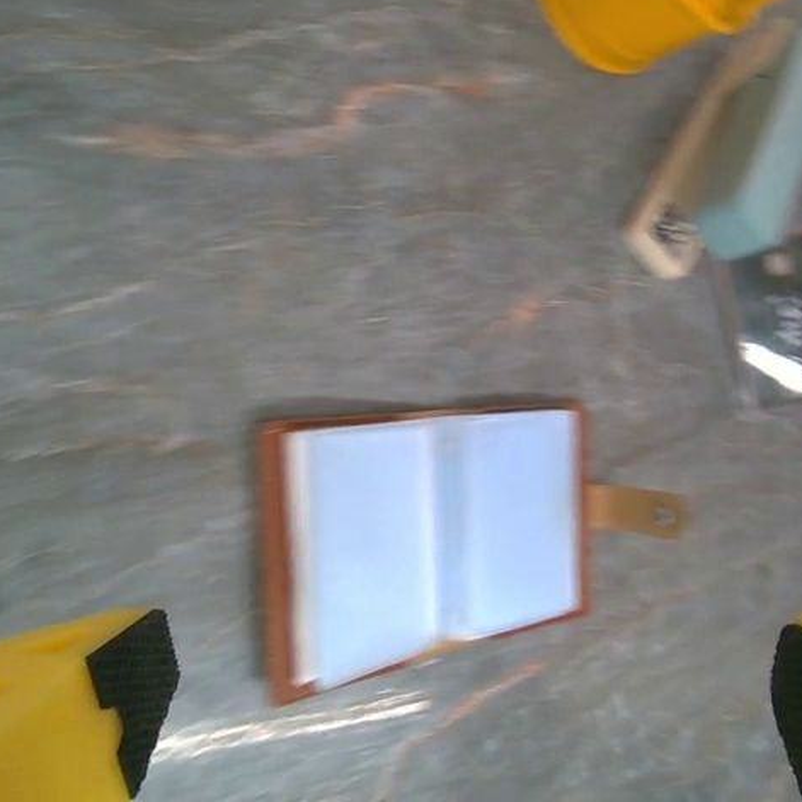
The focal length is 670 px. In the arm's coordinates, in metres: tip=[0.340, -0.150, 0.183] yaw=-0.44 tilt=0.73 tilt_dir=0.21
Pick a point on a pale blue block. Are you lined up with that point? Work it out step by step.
Pale blue block: pixel (777, 113)
Where the gripper would land if it went straight down: (194, 486)
Error right in the picture ≈ 0.245 m
Error up in the picture ≈ 0.155 m
Picture right, in the arm's axes = (cos(yaw), sin(yaw)) = (cos(-0.44), sin(-0.44)) = (0.905, -0.426)
Picture up, in the arm's axes = (-sin(yaw), cos(yaw)) = (0.426, 0.905)
Move = error right × picture right + error up × picture up = 0.245 × (0.905, -0.426) + 0.155 × (0.426, 0.905) = (0.288, 0.036) m
Goal = tip + move = (0.340, -0.150) + (0.288, 0.036) = (0.628, -0.114) m
Distance to move = √(0.288² + 0.036²) = 0.290 m
Lined up (within 0.02 m)? 0.290 ≥ 0.02, so no
